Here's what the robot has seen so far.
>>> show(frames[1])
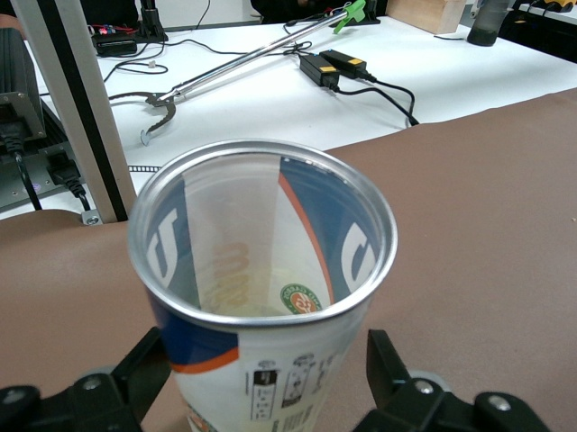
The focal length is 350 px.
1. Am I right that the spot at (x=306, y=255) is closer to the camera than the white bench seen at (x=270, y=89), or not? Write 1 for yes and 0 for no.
1
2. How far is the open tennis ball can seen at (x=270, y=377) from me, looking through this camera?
9.9 centimeters
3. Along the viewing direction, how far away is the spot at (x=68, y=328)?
28.0 centimeters
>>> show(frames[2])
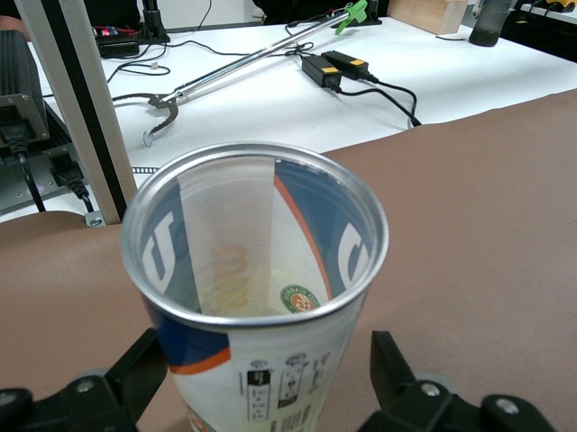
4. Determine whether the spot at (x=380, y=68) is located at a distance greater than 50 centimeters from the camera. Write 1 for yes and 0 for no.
1
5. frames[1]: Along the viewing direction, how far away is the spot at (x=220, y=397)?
11.0 centimeters
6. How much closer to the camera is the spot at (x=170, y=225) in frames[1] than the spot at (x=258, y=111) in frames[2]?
48.5 centimeters
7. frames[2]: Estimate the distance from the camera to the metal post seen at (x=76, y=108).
27.6 centimeters
